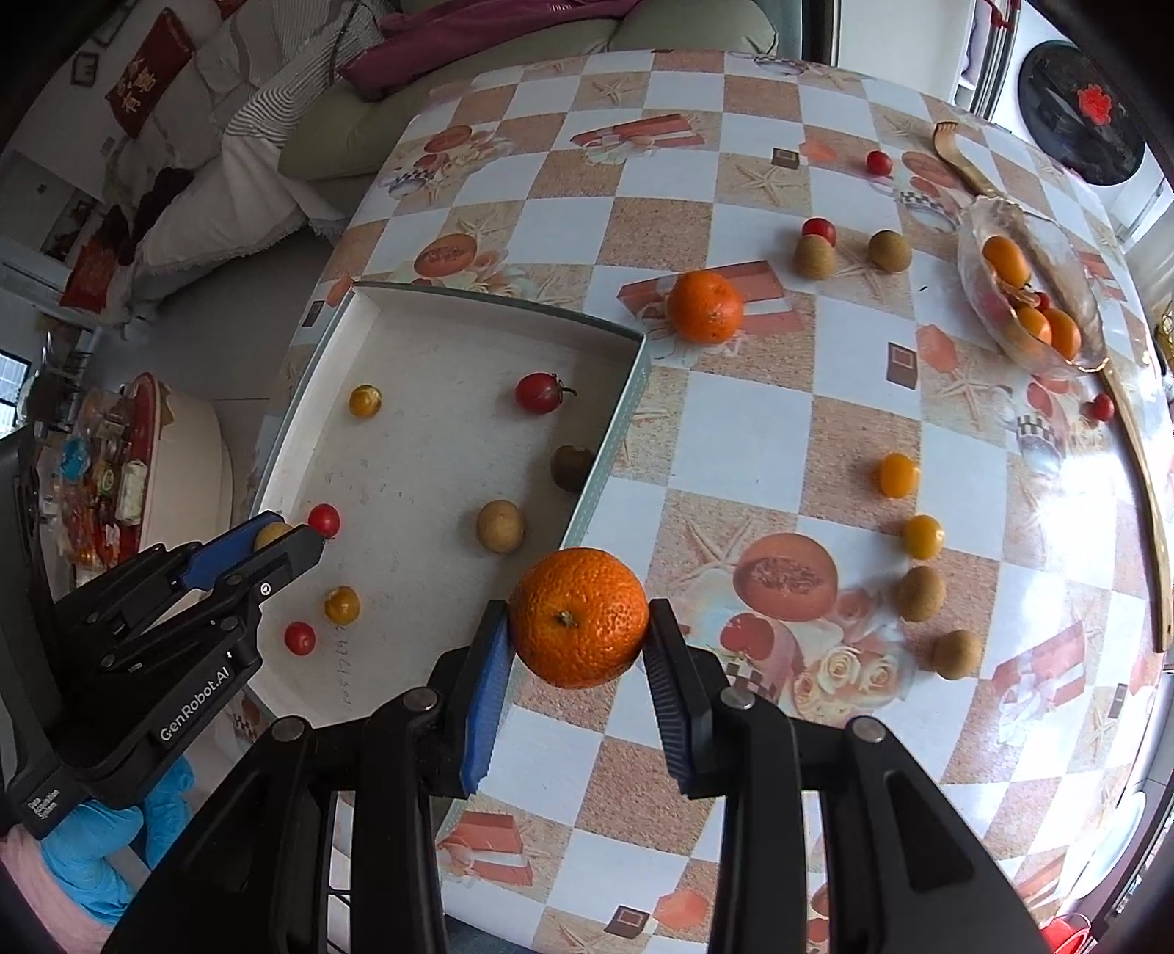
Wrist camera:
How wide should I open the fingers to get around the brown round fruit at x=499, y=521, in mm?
23

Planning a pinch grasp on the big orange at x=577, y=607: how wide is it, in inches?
1.3

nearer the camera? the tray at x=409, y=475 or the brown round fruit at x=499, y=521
brown round fruit

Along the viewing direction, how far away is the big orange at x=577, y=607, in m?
0.102

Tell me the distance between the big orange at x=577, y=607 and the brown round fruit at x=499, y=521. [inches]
4.6

